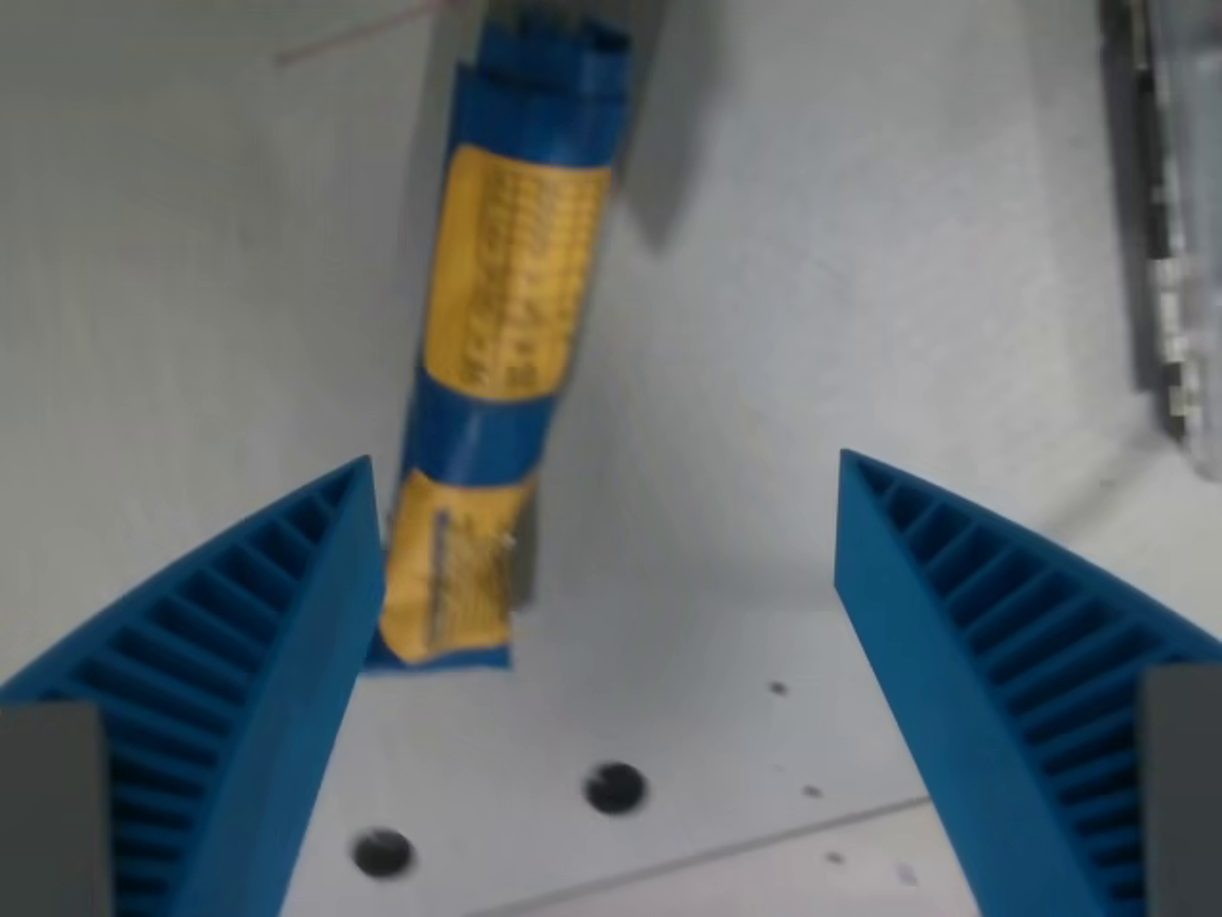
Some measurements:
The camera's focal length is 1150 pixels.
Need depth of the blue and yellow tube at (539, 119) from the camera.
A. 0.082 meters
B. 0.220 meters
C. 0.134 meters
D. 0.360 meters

B

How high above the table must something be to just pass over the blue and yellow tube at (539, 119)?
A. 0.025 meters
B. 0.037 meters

B

